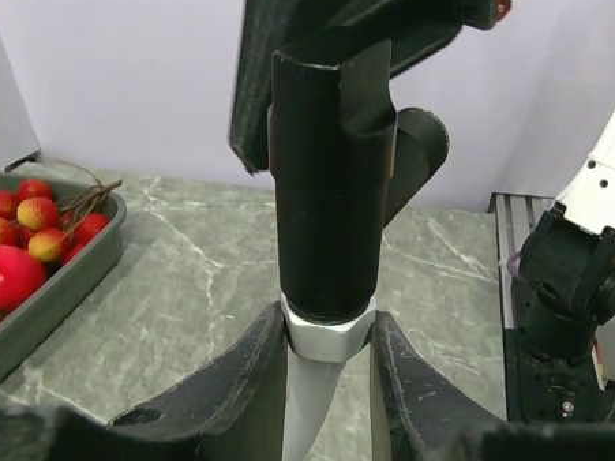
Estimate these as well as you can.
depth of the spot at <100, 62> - 79 centimeters
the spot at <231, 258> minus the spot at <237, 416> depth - 57 centimeters
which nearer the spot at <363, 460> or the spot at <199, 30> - The spot at <363, 460>
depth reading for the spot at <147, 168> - 87 centimeters
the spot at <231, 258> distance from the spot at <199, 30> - 31 centimeters
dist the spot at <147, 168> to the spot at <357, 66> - 82 centimeters
